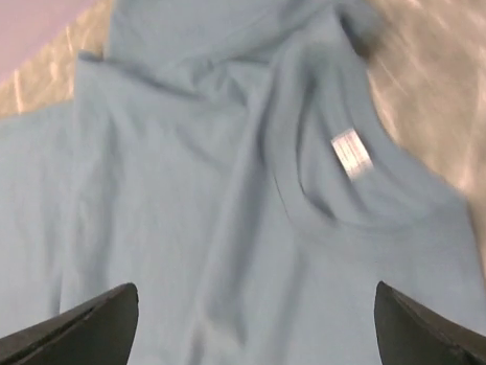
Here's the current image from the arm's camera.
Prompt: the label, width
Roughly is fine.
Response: 22 mm

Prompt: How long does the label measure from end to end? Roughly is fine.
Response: 35 mm

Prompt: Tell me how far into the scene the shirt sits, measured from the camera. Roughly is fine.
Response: 357 mm

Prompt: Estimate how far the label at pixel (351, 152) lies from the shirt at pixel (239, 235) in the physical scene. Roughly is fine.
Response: 116 mm

